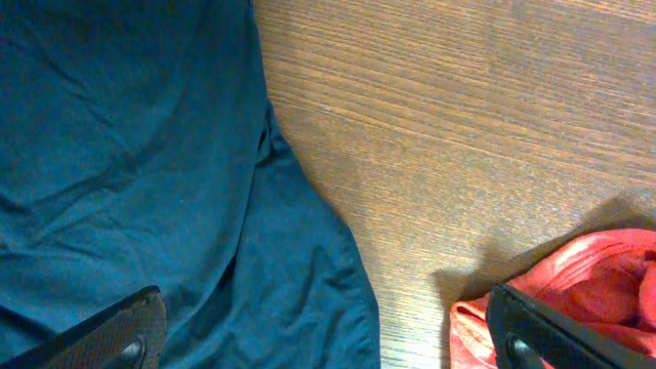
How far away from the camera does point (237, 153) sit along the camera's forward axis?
202 mm

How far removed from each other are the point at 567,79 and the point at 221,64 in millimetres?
226

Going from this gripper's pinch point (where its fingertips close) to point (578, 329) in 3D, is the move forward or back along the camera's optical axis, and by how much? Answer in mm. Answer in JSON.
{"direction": "back", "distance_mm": 29}

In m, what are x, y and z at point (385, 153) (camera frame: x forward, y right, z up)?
(0.225, 0.038, 0.021)

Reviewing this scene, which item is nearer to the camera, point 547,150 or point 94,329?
point 94,329

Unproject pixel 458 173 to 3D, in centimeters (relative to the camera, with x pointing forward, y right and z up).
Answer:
(22.4, 8.7, 0.8)

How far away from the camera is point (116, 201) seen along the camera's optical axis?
209 mm

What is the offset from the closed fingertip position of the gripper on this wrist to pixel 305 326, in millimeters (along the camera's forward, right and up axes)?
(115, -14, -56)

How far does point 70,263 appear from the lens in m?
0.213

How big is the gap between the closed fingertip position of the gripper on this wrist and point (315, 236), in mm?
111

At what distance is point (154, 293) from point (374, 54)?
19.5 cm

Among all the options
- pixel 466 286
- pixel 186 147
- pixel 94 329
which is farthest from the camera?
pixel 466 286

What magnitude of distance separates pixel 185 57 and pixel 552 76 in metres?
0.239

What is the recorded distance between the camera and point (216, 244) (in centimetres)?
20.6

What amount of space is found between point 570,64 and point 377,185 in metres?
0.152

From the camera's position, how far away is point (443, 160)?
0.736 feet

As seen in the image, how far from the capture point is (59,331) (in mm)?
216

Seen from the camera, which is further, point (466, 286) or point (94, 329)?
point (466, 286)

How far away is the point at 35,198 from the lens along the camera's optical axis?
8.33 inches

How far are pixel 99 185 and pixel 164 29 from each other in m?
0.106

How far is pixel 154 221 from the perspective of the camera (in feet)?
0.683

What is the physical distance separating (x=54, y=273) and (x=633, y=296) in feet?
1.203

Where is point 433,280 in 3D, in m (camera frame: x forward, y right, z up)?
(0.226, 0.071, -0.065)

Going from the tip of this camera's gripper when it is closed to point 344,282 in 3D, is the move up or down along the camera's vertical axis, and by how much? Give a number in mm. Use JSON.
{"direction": "down", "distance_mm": 28}

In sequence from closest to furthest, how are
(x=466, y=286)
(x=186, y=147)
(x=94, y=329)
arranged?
(x=94, y=329), (x=186, y=147), (x=466, y=286)

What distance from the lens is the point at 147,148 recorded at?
207mm
